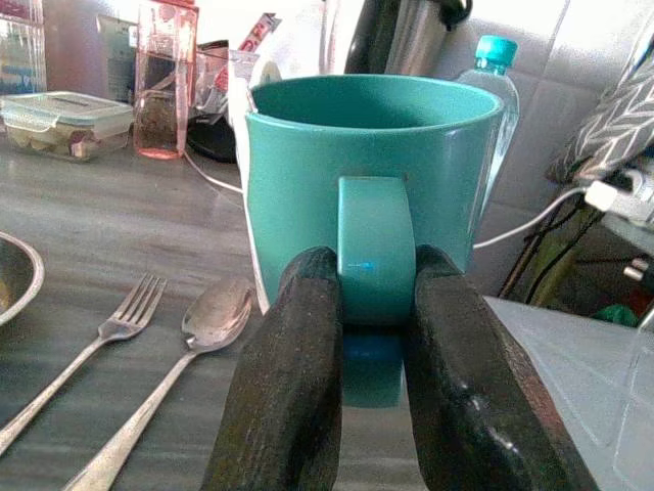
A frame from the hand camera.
Input: How far away does the spot at (28, 247) sit from the point where this was shot?
(a) 0.150 m
(b) 0.269 m
(c) 0.084 m
Output: (b)
Input: Quick check: how far is the spot at (194, 52) from the spot at (62, 345)?
(a) 0.486 m
(b) 1.057 m
(c) 0.223 m
Output: (a)
Input: The spot at (194, 52) is further than the spot at (64, 373) by how much?
(a) 0.060 m
(b) 0.204 m
(c) 0.374 m
(d) 0.111 m
Output: (c)
Input: What's the camera's distance to the spot at (564, 384)?
(a) 0.331 m
(b) 0.496 m
Output: (a)
Input: does the spot at (62, 345) exceed 0.11 m in distance from the camera
(a) No
(b) Yes
Output: (b)
Input: Next: the spot at (94, 223) or the spot at (593, 442), which is closer to the camera?
(a) the spot at (593, 442)
(b) the spot at (94, 223)
Output: (a)
Input: Find the distance between the spot at (94, 223) and the spot at (64, 373).
(a) 0.305 m
(b) 0.198 m
Output: (b)
